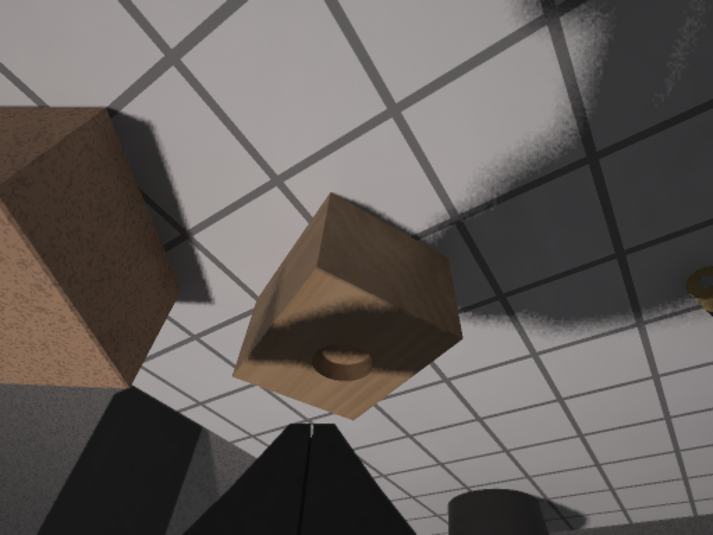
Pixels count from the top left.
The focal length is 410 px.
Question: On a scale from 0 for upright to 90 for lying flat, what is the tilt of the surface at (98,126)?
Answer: 0 deg

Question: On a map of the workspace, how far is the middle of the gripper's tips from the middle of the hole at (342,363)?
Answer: 0.01 metres

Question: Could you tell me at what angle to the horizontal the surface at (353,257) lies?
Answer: 90 deg

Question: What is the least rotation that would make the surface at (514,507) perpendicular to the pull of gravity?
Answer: 85 deg

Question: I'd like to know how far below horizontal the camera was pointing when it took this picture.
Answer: 48 deg

